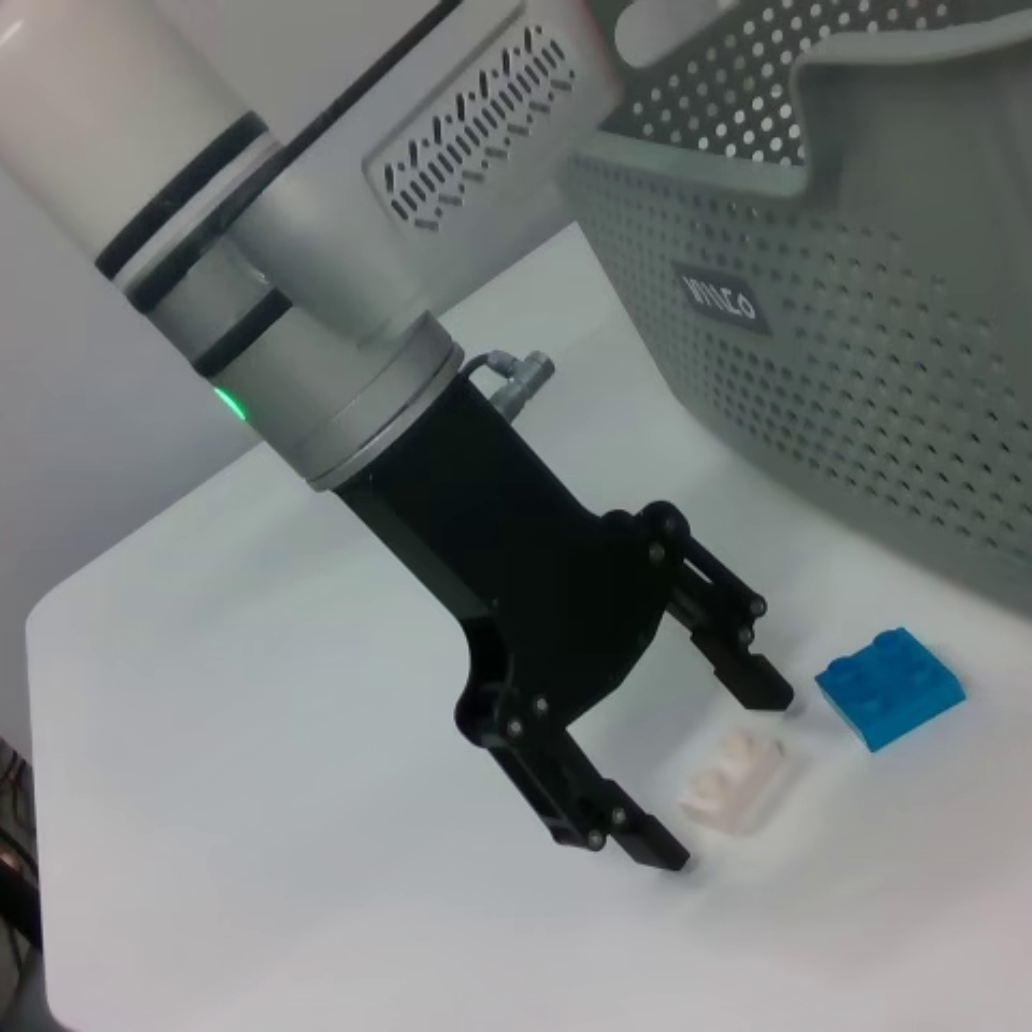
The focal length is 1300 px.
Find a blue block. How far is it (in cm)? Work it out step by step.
Position in the image: (886, 689)
Edges: (841, 714), (936, 659)
Size in pixels = √((936 − 841)² + (714 − 659)²) = 110 px
Physical size ≈ 3.2 cm
Depth = focal length × physical size ÷ size in pixels = 1300 × 3.2 ÷ 110 = 37.8 cm
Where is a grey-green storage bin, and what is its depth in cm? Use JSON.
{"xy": [848, 216], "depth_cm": 30.5}
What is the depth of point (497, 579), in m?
0.327
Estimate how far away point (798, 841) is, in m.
0.371
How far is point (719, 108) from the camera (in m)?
0.582
